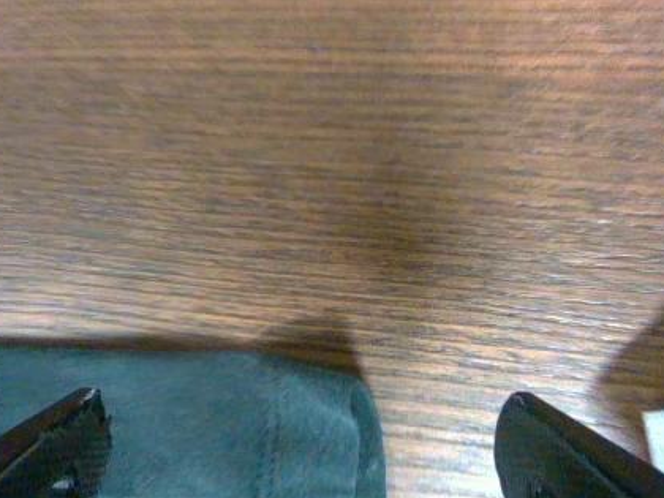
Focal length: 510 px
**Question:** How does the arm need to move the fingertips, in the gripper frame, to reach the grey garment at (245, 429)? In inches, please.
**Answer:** Left: 0.6 in, down: 1.1 in, forward: 1.0 in

